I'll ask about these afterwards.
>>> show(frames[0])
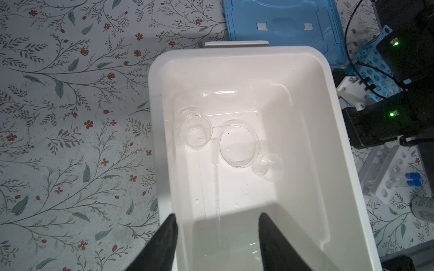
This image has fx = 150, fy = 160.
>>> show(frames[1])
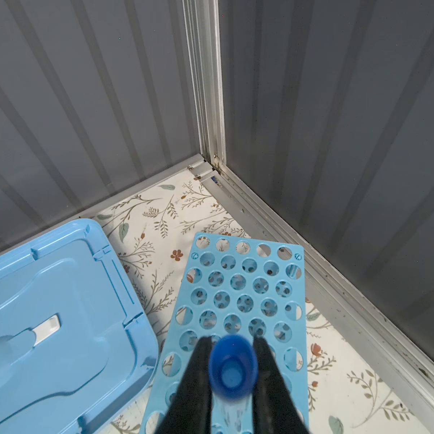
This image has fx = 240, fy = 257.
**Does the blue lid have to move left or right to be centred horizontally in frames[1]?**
right

